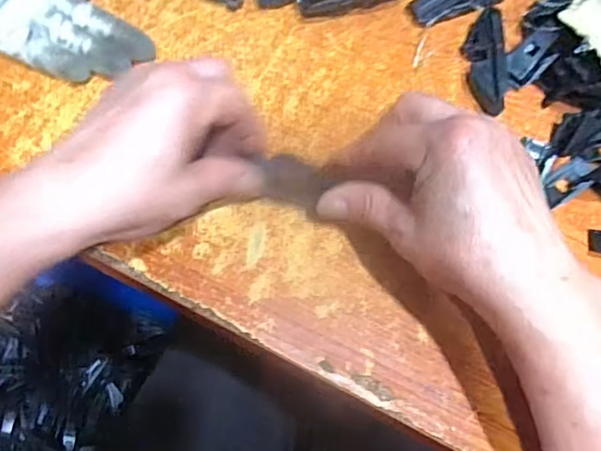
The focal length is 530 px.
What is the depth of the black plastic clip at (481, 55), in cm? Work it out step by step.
Edges: (484, 8), (496, 116)
Actual span ≈ 6.9 cm
Span in pixels = √((496 − 484)² + (116 − 8)²) = 109 px
Depth = focal length × actual span ÷ span in pixels = 530 × 6.9 ÷ 109 = 33.6 cm
